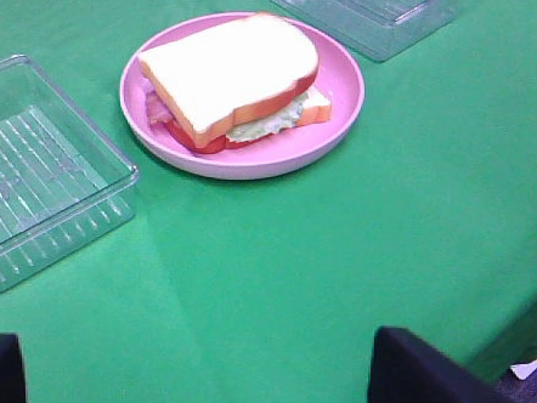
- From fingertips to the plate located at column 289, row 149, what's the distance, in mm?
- 398 mm
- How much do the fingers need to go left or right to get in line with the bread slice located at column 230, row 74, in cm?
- 3.5 cm to the right
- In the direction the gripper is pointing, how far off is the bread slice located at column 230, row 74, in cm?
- 39.8 cm
